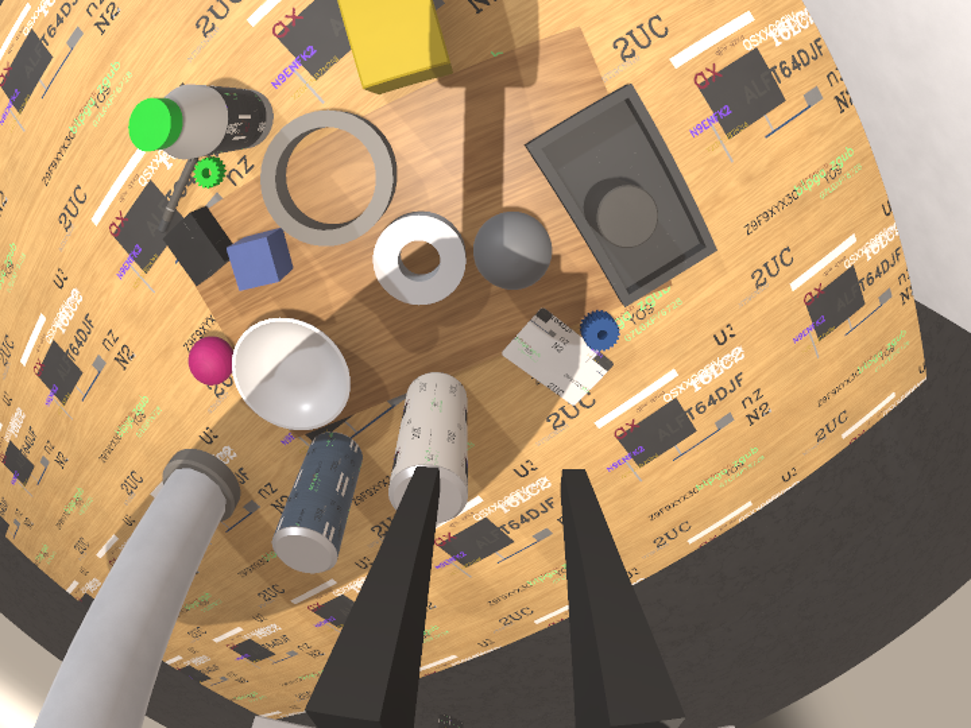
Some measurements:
Prompt: If I wanted my jaws lined up with the ball @ 513,250, how far would I slide sideways, in mm?
Response: About 6 millimeters to the right, I think.

Prompt: Is the card rightward of where the gripper currently is?
Response: Yes.

Prompt: Which one is closer to the fingertips here, point 322,386 or the gear @ 599,330?
Response: Closest is the gear @ 599,330.

